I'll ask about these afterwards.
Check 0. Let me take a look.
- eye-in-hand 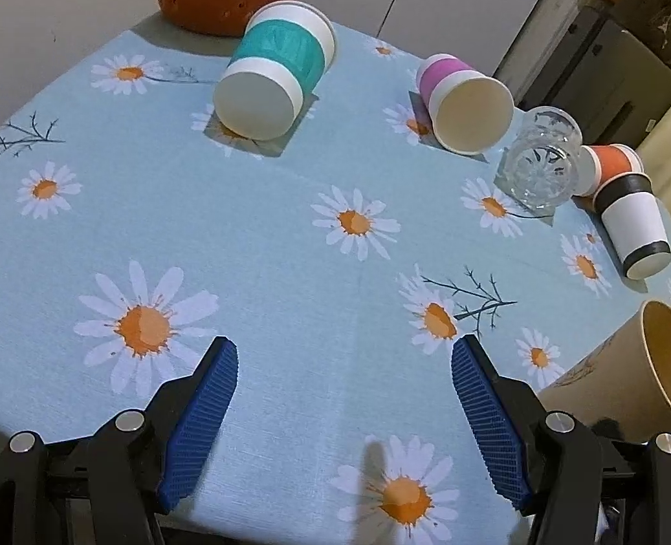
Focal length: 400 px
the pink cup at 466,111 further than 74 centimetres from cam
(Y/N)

N

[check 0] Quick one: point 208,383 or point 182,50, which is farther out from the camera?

point 182,50

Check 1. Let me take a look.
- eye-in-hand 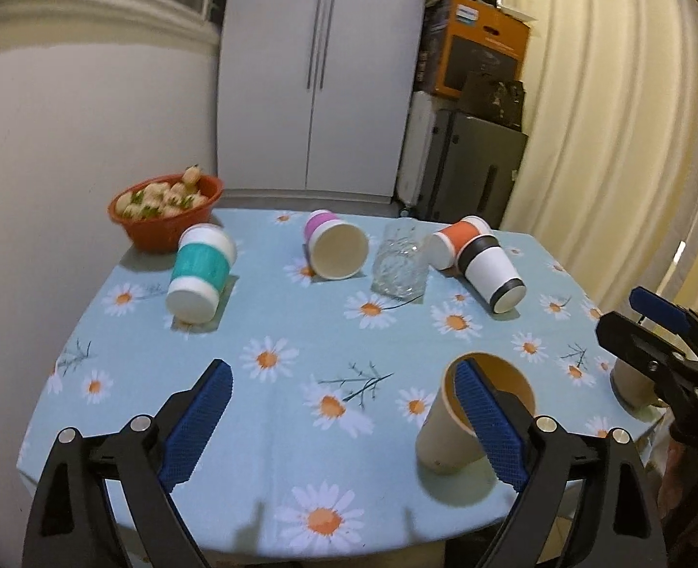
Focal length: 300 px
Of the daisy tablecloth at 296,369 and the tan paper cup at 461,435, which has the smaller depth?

the tan paper cup

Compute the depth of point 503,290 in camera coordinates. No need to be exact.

34 centimetres

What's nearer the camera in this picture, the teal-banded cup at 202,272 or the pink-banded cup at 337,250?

the teal-banded cup

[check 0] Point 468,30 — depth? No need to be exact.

131 centimetres

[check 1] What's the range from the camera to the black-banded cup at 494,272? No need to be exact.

35 centimetres

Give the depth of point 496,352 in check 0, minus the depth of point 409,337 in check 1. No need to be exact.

-10 centimetres

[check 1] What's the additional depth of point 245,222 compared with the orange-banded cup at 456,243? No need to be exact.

7 centimetres

